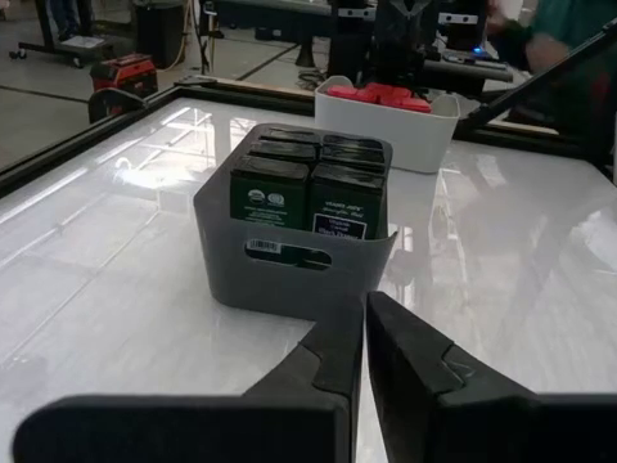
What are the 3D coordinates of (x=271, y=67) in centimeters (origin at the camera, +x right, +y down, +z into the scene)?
(-30.5, -138.5, 354.3)

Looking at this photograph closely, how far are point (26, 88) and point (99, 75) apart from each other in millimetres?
837

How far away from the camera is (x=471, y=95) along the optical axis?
1.04 metres

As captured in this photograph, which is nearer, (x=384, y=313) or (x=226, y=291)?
(x=384, y=313)

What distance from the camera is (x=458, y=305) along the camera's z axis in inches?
13.72

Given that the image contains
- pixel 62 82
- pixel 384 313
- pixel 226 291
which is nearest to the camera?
pixel 384 313

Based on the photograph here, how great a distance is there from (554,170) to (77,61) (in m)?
4.17

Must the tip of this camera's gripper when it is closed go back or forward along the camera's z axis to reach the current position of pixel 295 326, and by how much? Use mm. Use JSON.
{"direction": "forward", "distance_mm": 206}

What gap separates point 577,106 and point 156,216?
733 mm

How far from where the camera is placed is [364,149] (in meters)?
0.39

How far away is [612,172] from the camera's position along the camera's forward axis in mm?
658

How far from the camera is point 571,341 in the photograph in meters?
0.32

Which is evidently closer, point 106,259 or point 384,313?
point 384,313

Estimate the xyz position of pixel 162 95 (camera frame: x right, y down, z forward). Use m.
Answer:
(-0.247, -0.231, 0.719)

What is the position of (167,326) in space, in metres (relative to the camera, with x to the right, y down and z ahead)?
(-0.101, 0.068, 0.303)

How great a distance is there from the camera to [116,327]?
0.977 feet

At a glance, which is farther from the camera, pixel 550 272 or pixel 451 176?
pixel 451 176

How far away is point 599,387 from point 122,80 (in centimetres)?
314.8

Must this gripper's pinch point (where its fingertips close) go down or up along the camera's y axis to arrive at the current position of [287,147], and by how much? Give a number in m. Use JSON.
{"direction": "up", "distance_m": 0.096}

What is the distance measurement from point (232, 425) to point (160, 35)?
402.3cm

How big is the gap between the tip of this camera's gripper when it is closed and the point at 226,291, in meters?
0.23

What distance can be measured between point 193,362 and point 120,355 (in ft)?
0.16

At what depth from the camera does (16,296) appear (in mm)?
315

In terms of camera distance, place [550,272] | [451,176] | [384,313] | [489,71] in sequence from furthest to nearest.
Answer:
[489,71] > [451,176] > [550,272] > [384,313]

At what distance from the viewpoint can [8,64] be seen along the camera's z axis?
3.68m

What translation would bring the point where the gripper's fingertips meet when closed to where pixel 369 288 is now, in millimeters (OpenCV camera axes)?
(30, 21, 193)

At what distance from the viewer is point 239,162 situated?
1.131 feet
